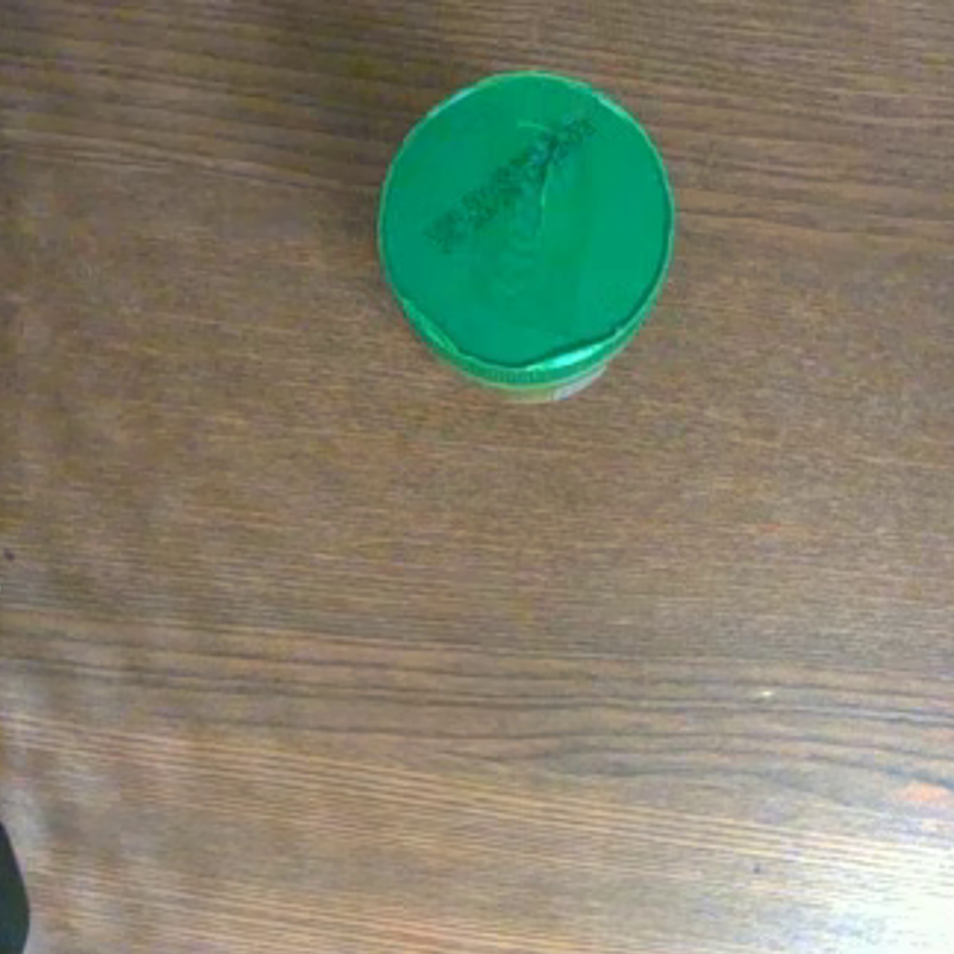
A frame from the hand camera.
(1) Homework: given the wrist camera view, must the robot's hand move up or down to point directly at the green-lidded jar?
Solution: Up.
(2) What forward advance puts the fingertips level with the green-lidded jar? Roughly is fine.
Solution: About 0.15 m.
